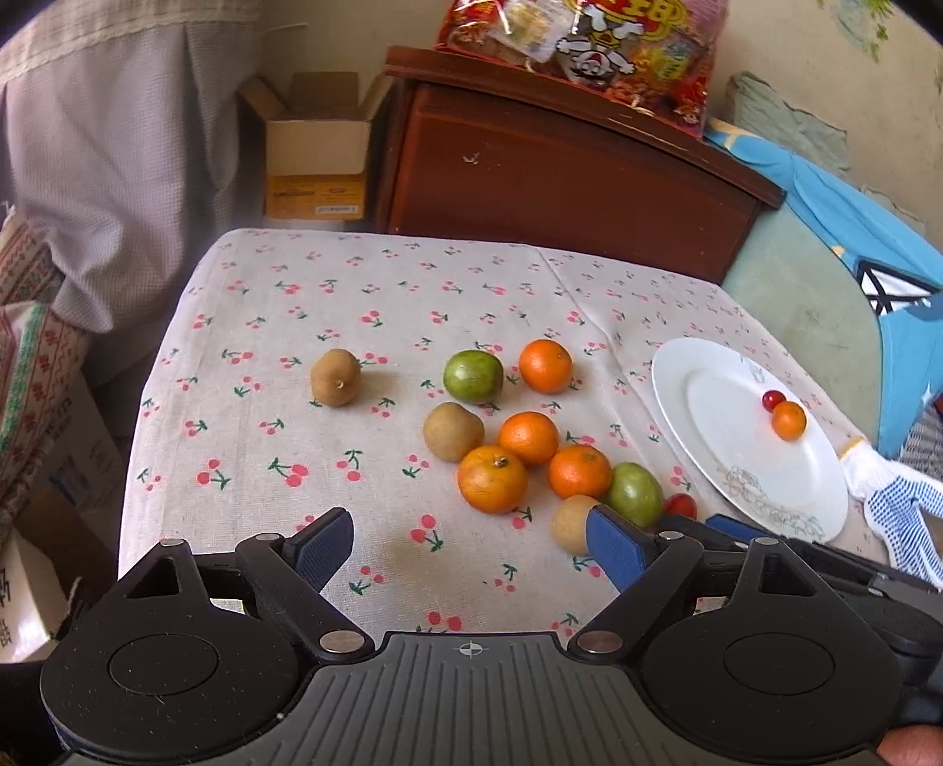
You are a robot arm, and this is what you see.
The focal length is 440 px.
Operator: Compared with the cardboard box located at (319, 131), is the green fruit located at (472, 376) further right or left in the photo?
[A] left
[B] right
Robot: [B]
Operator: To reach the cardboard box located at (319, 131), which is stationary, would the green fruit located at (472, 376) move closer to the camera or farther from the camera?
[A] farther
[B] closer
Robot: [A]
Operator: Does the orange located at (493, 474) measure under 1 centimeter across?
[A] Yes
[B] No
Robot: [B]
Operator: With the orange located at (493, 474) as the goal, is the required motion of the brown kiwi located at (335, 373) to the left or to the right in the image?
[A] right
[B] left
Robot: [A]
